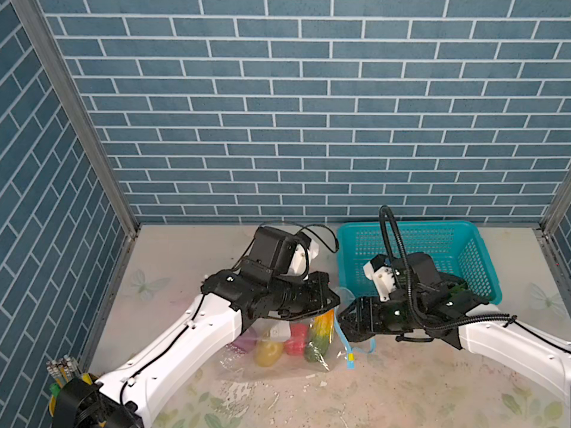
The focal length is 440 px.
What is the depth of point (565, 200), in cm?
119.0
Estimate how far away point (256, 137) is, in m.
1.049
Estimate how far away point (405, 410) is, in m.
0.906
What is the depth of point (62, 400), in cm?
43.7
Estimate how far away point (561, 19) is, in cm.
85.3
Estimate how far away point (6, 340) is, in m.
0.774
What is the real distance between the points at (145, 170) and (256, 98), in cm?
36.8
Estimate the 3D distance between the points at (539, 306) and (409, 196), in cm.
43.1
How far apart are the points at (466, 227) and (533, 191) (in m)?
0.253
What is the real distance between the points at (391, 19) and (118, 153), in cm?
71.4
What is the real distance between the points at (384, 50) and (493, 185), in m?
0.485
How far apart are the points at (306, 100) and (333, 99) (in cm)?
6.0
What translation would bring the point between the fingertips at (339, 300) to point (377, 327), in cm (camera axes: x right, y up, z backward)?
6.8, -4.5, 3.1
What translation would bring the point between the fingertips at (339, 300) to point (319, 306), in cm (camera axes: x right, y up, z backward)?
-3.5, -0.1, 10.5
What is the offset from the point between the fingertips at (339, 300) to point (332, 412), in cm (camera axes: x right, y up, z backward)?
-1.0, -23.5, -8.9
